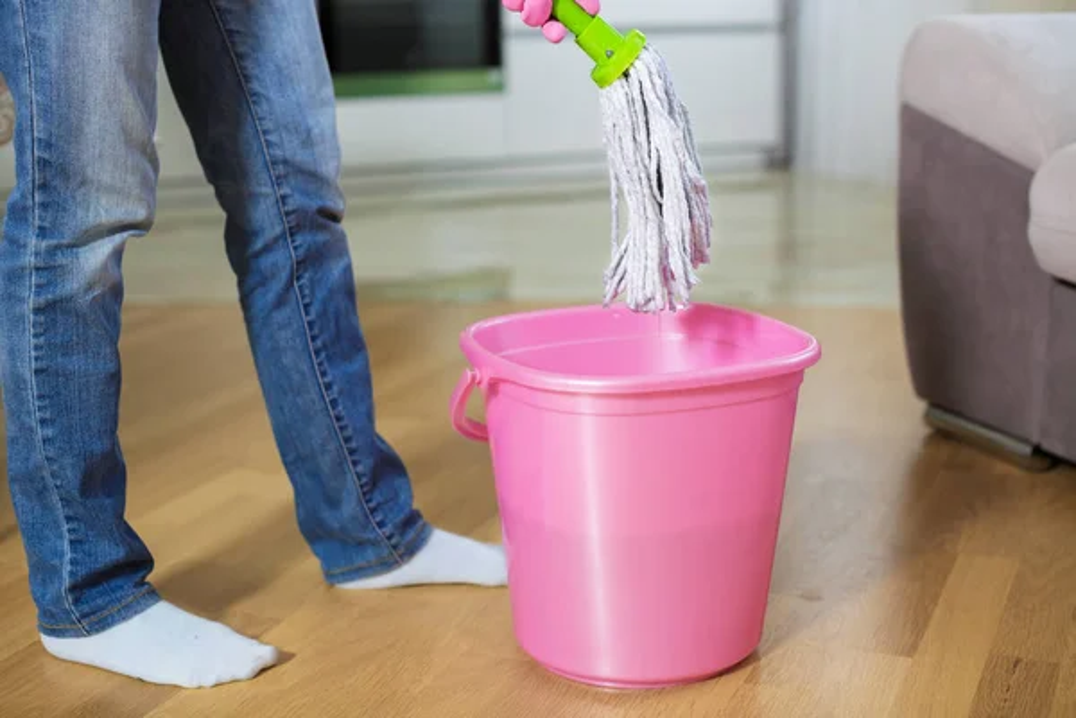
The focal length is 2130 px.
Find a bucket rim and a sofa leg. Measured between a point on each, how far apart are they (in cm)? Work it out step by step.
Bucket rim: at (632, 385), depth ≈ 161.1 cm
Sofa leg: at (989, 440), depth ≈ 232.6 cm
Offset in the image plane ≈ 42.6 cm
Depth offset = 232.6 - 161.1 = 71.5 cm
Straight-line distance = √(offset in the image plane² + depth offset²) = √(42.6² + 71.5²) = 83.2 cm
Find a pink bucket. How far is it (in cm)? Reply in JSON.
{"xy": [639, 481], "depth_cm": 165.1}
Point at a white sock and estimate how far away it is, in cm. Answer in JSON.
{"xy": [169, 650], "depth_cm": 177.6}
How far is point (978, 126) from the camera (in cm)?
226.6
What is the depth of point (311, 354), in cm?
187.4
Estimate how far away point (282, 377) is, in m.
1.883
